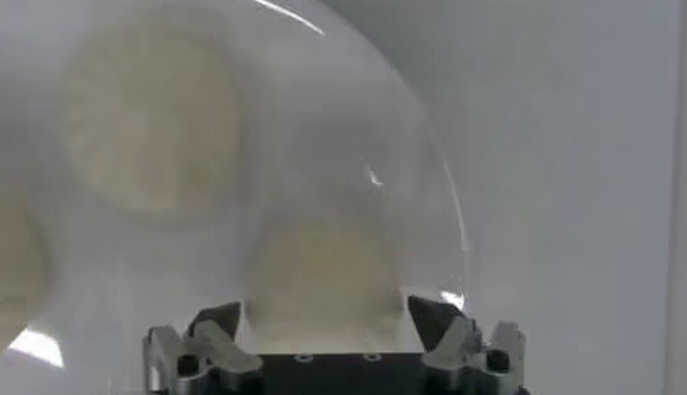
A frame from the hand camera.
Q: What is the distance between the camera and the baozi located at (152, 120)? I need it in inches. Reply in plain English.
A: Along the camera's viewing axis, the baozi located at (152, 120) is 8.4 in out.
Q: How much distance separates the camera from pixel (344, 123)? I need it in inches. Reply in plain English.
A: Pixel (344, 123) appears at a camera distance of 9.3 in.
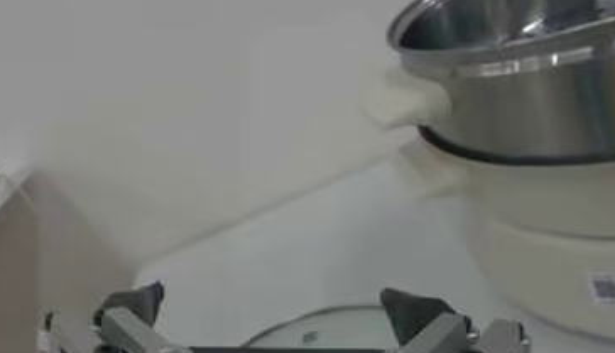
Q: What is the distance between the camera and pixel (299, 53)? I need it in inches. Reply in plain English.
A: Along the camera's viewing axis, pixel (299, 53) is 27.2 in out.
Q: How much distance separates the camera from the steamer located at (605, 34)? I need it in inches. Reply in plain English.
A: The steamer located at (605, 34) appears at a camera distance of 10.7 in.
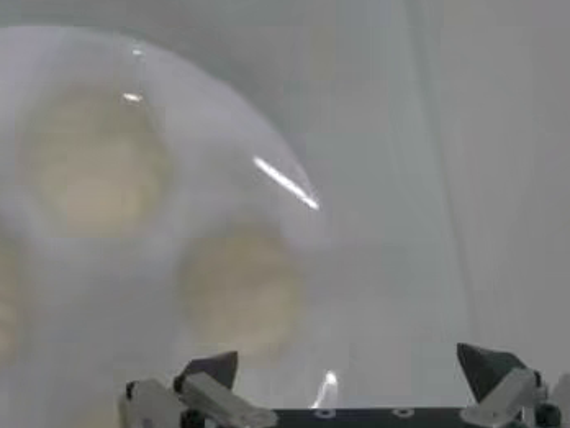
Q: What is the distance between the camera and pixel (420, 238)? I need it in inches. Reply in plain English.
A: Along the camera's viewing axis, pixel (420, 238) is 20.0 in out.
Q: How much distance separates the camera from the baozi located at (243, 287)? I need it in inches. Reply in plain English.
A: The baozi located at (243, 287) appears at a camera distance of 14.7 in.
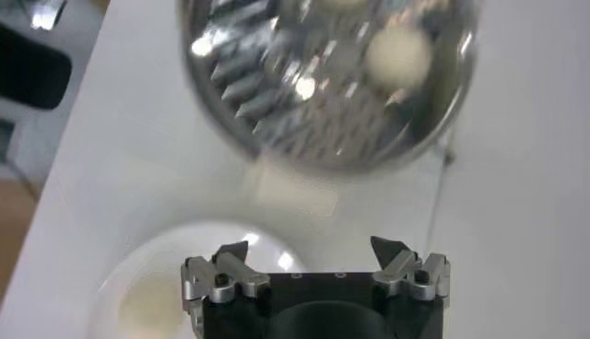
Q: What is the distance between the camera and the baozi located at (398, 56)? I need it in inches. Reply in plain English.
A: Along the camera's viewing axis, the baozi located at (398, 56) is 13.4 in out.
Q: How much distance separates the camera from the steamer located at (277, 120)? I need it in inches. Reply in plain English.
A: The steamer located at (277, 120) appears at a camera distance of 12.9 in.
